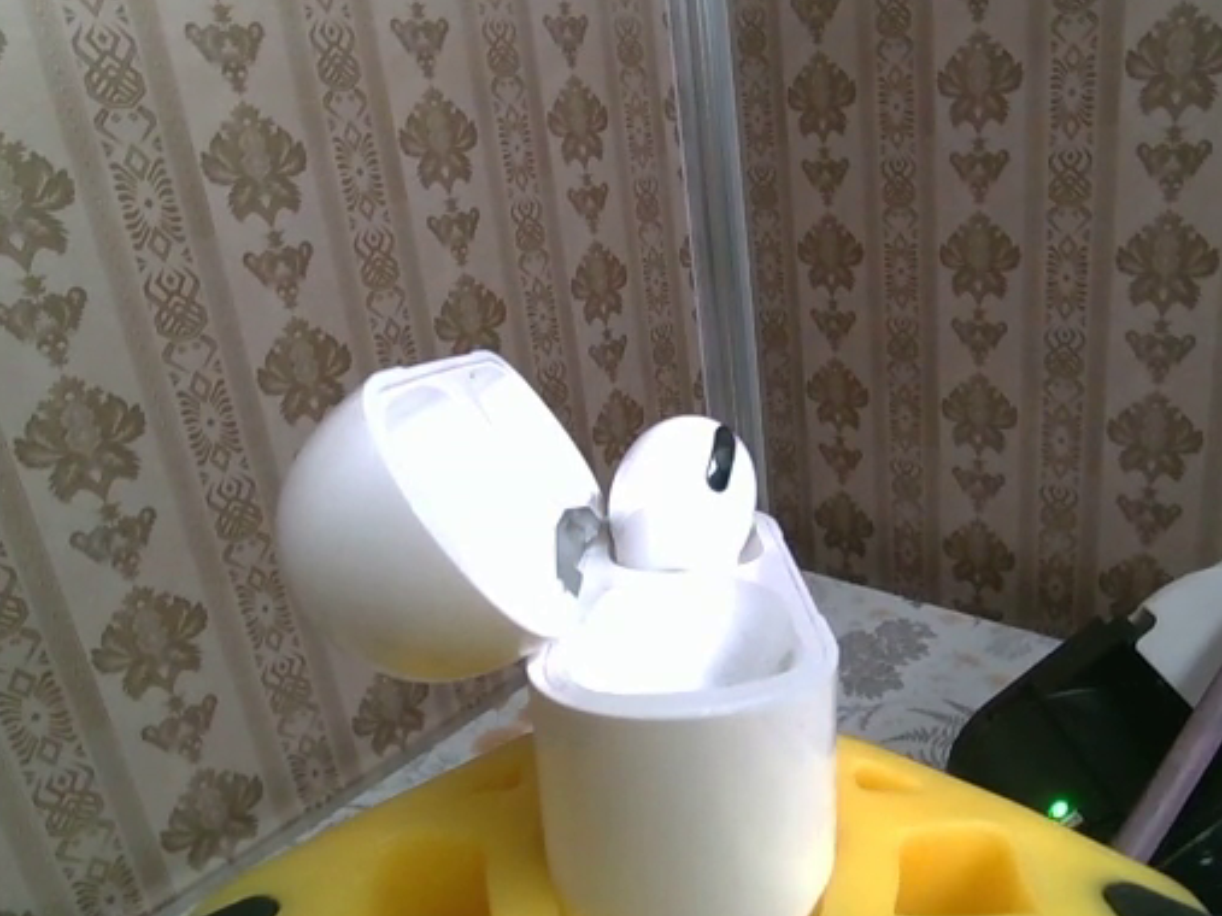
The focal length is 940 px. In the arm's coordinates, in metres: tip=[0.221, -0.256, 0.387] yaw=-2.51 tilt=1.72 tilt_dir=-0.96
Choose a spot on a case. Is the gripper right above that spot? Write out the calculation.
Case: at (676, 779)
Where the gripper would land: (689, 786)
Offset right in the image ~ 0.002 m
Offset up in the image ~ -0.031 m
Image right, in the arm's axes = (cos(yaw), sin(yaw)) = (cos(-2.51), sin(-2.51)) = (-0.807, -0.590)
Image up, in the arm's axes = (-sin(yaw), cos(yaw)) = (0.590, -0.807)
Move = offset right * image right + offset up * image up = 0.002 * (-0.807, -0.590) + (-0.031) * (0.590, -0.807) = (-0.020, 0.024) m
New position = tip + move = (0.221, -0.256) + (-0.020, 0.024) = (0.201, -0.232) m
Distance to move = sqrt((-0.020)**2 + 0.024**2) = 0.031 m
Lined up (within 0.02 m)? 0.031 >= 0.02, so no
